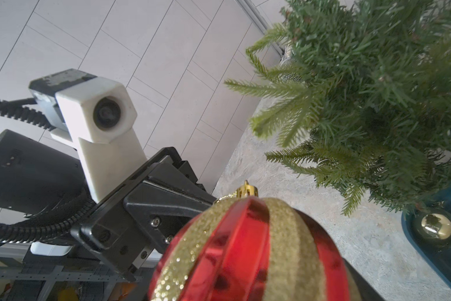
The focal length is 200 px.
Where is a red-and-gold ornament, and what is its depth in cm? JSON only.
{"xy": [251, 261], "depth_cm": 5.8}
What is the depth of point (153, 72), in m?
0.659
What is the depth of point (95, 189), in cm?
15.0
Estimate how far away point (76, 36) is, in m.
0.540
